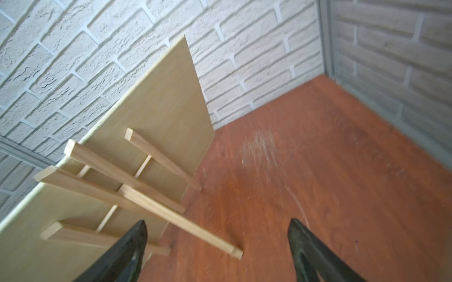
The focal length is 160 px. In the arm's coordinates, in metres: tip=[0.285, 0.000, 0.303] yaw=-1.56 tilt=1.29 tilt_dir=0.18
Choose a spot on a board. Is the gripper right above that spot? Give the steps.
Board: pixel (166, 97)
Going straight down, the gripper lands at: (303, 281)
Offset right in the picture ≈ -0.089 m
Offset up in the picture ≈ 0.189 m
Picture right, in the arm's axes = (cos(yaw), sin(yaw)) = (cos(-1.56), sin(-1.56)) = (0.011, -1.000)
Picture up, in the arm's axes = (-sin(yaw), cos(yaw)) = (1.000, 0.011)
Move = offset right × picture right + offset up × picture up = -0.089 × (0.011, -1.000) + 0.189 × (1.000, 0.011) = (0.188, 0.091) m
New position = tip + move = (0.285, 0.000) + (0.188, 0.091) = (0.473, 0.091) m
Distance to move = √(0.188² + 0.091²) = 0.209 m
Lined up (within 0.02 m)? 0.209 ≥ 0.02, so no
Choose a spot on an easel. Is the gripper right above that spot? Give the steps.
Easel: pixel (124, 178)
Going straight down, the gripper lands at: (303, 281)
Offset right in the picture ≈ -0.153 m
Offset up in the picture ≈ 0.084 m
Picture right, in the arm's axes = (cos(yaw), sin(yaw)) = (cos(-1.56), sin(-1.56)) = (0.011, -1.000)
Picture up, in the arm's axes = (-sin(yaw), cos(yaw)) = (1.000, 0.011)
Move = offset right × picture right + offset up × picture up = -0.153 × (0.011, -1.000) + 0.084 × (1.000, 0.011) = (0.082, 0.154) m
New position = tip + move = (0.285, 0.000) + (0.082, 0.154) = (0.367, 0.154) m
Distance to move = √(0.082² + 0.154²) = 0.174 m
Lined up (within 0.02 m)? 0.174 ≥ 0.02, so no
